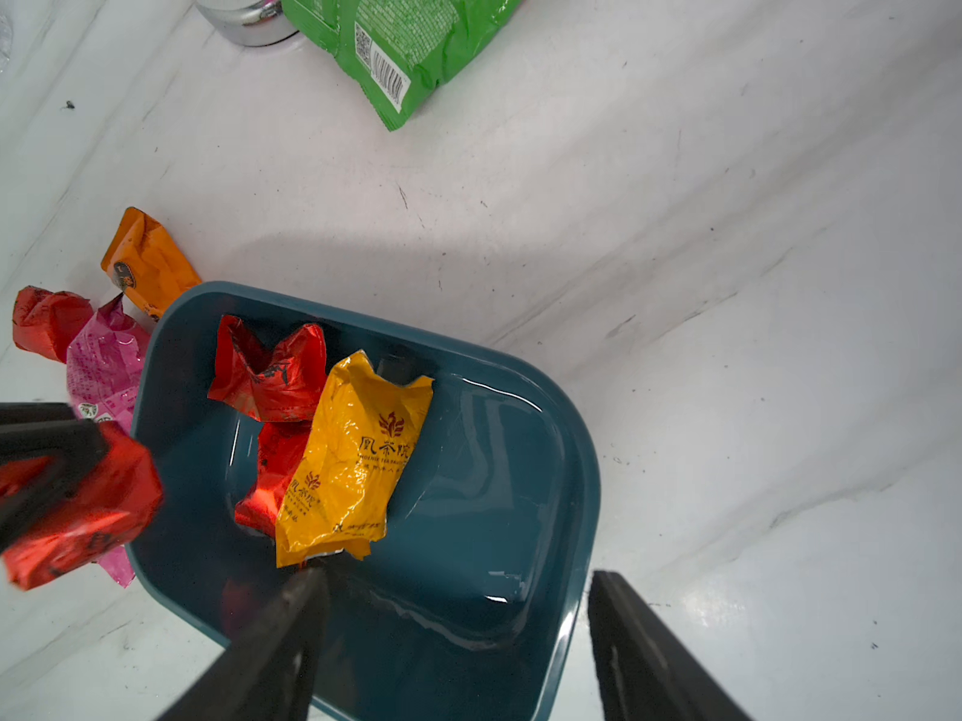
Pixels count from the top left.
Query: If this photo were mirrored horizontally, would the smoother yellow sachet at x=369, y=414 appear to the right or left of the red sachet at x=51, y=316?
Result: left
Query: If the robot shifts sideways to the camera's left, does it go away from or toward the red sachet at x=51, y=316?
Result: toward
Query: If a robot cleared objects in order of distance from the camera, farthest first, would the smoother yellow sachet at x=369, y=414 be cleared before the red sachet at x=51, y=316?
Result: no
Query: With the camera's leftward direction counted as positive, is the sideways correction the gripper needs to line up with the smoother yellow sachet at x=369, y=414 positive or negative?
Result: positive
